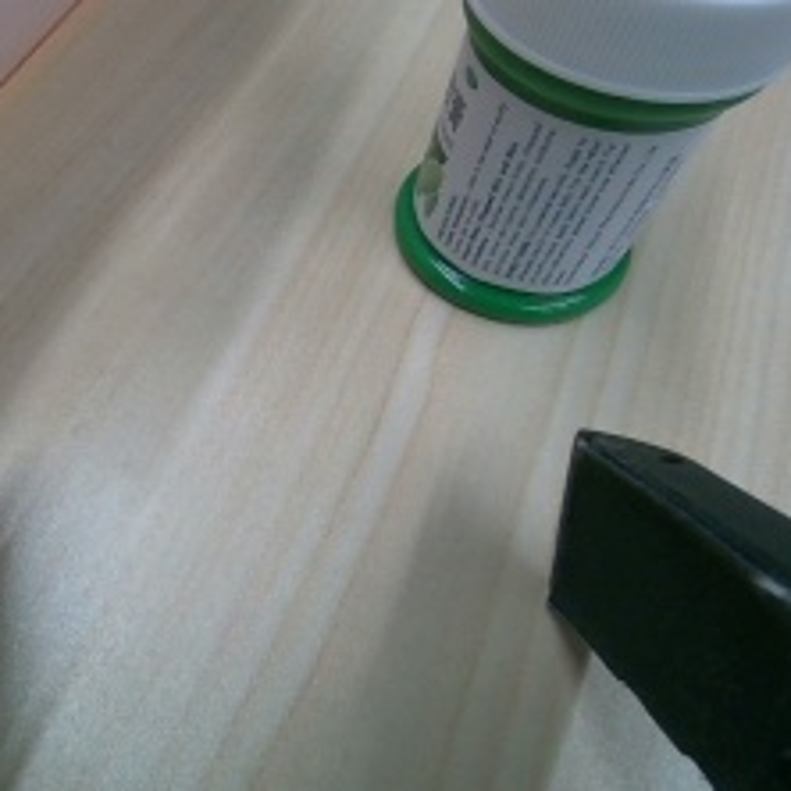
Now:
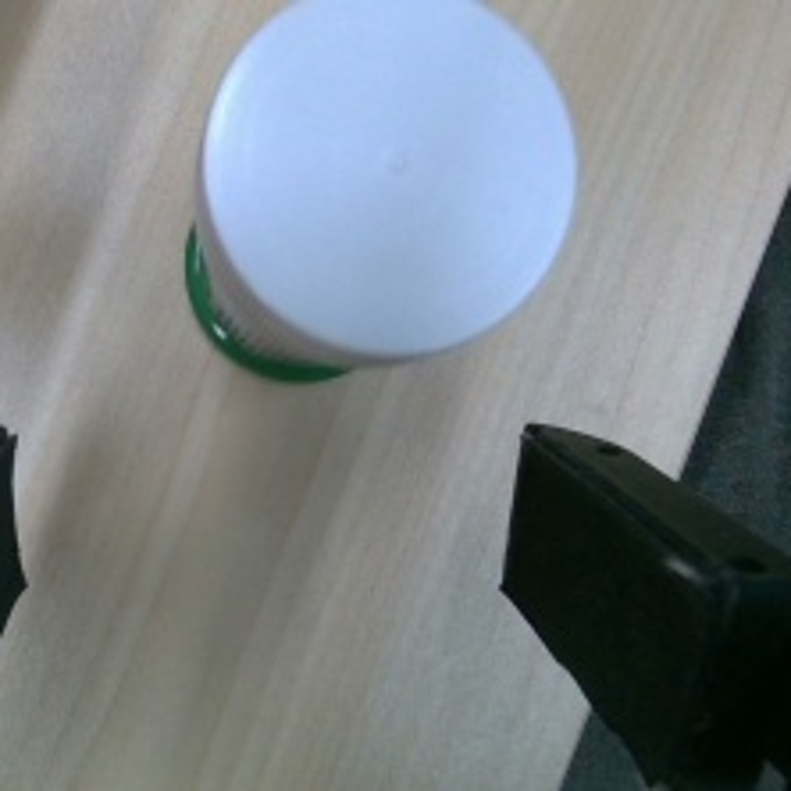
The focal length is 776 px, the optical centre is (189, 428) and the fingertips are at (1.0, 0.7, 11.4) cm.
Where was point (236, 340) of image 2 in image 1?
[454, 275]
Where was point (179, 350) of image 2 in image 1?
[390, 290]
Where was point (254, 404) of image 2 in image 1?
[475, 344]
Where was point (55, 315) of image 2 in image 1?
[261, 257]
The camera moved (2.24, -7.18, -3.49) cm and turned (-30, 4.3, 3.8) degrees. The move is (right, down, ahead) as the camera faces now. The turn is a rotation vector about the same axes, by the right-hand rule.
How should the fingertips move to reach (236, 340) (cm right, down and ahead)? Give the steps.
Same point in image 1: (454, 275)
Lens distortion: small
Without the rotation = (454, 275) rotated by (30, -4.3, -3.8) degrees = (429, -261)
Parallax in y = -261 - 340 = -601 px
Pixels from centre = -261 - 428 = -689 px
Depth = (focal length * move down - pixels from centre * move ahead) / parallax = (776 * (-7.18) - (-689) * (-3.49)) / (-601) = (-5571.68 - 2404.61) / (-601) = -7976.29 / (-601) = 13.3 cm
Right of the camera = (x - centre x) * depth / focal length = (236 - 189) * 13.3 / 776 = 0.8 cm
Down from the camera = (y - centre y) * depth / focal length = (340 - 428) * 13.3 / 776 = -1.5 cm
From the fingertips = (right, down, depth) - fingertips = (0.8, -1.5, 13.3) - (1.0, 0.7, 11.4) = (-0.2, -2.2, 1.9) cm
Would the fingertips close on that exact spot? no
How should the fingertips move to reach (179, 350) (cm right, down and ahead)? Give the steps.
Same point in image 1: (390, 290)
Lens distortion: small
Without the rotation = (390, 290) rotated by (30, -4.3, -3.8) degrees = (348, -233)
Parallax in y = -233 - 350 = -583 px
Pixels from centre = -233 - 428 = -661 px
Depth = (focal length * move down - pixels from centre * move ahead) / parallax = (776 * (-7.18) - (-661) * (-3.49)) / (-583) = (-5571.68 - 2306.89) / (-583) = -7878.57 / (-583) = 13.5 cm
Right of the camera = (x - centre x) * depth / focal length = (179 - 189) * 13.5 / 776 = -0.2 cm
Down from the camera = (y - centre y) * depth / focal length = (350 - 428) * 13.5 / 776 = -1.4 cm
From the fingertips = (right, down, depth) - fingertips = (-0.2, -1.4, 13.5) - (1.0, 0.7, 11.4) = (-1.2, -2.1, 2.1) cm
Would the fingertips close on that exact spot? no
